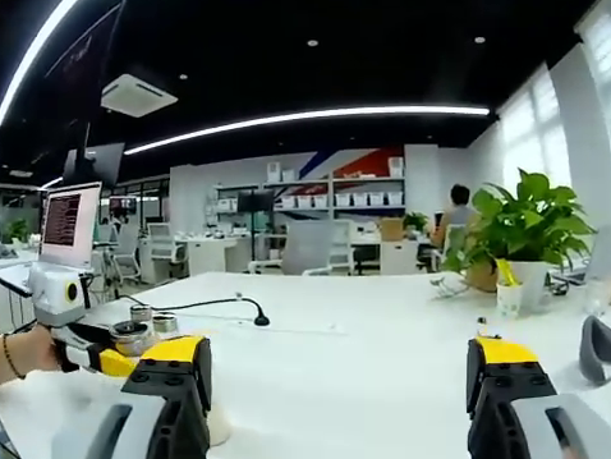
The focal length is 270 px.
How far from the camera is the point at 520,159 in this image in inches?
104.13

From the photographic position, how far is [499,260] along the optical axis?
1.769 feet

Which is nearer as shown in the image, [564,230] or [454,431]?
[454,431]

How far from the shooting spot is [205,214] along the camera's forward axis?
17.087 ft

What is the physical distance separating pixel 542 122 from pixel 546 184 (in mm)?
2805

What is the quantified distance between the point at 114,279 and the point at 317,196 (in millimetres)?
3920

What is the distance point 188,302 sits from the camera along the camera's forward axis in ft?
2.59

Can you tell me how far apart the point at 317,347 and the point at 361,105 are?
3614mm

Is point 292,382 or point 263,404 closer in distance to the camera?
point 263,404

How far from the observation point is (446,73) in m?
2.42

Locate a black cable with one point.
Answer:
[261,320]

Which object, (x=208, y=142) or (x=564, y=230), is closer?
(x=564, y=230)

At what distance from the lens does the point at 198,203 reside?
519.9 centimetres

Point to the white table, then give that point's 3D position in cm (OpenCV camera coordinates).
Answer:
(344, 426), at (3.7, 23.5, 25.6)

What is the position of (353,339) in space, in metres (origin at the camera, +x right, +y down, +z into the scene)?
(0.093, 0.226, 0.516)

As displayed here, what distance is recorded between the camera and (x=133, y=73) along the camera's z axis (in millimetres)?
2184

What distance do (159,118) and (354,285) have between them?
3980 mm

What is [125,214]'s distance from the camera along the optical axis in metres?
4.52

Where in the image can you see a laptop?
(69, 221)

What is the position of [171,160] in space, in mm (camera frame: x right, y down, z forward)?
(-2829, -1392, 5036)

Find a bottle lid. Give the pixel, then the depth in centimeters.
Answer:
(133, 333), 25.1 centimeters
